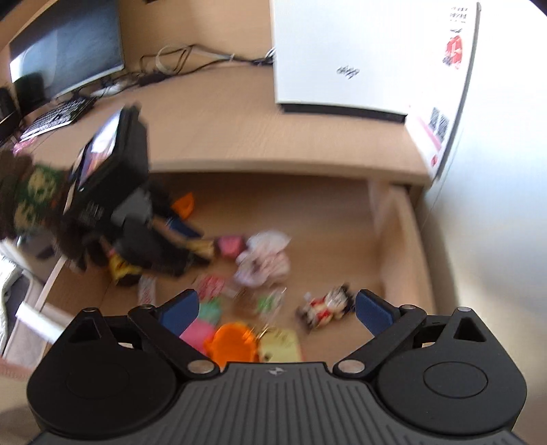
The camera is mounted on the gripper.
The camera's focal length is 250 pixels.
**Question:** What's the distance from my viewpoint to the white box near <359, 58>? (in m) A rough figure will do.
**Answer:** The camera is 0.30 meters from the white box near <359, 58>.

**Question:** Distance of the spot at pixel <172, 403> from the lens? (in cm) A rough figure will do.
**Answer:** The depth is 4 centimeters.

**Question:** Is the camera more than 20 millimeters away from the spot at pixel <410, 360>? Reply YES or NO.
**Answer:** YES

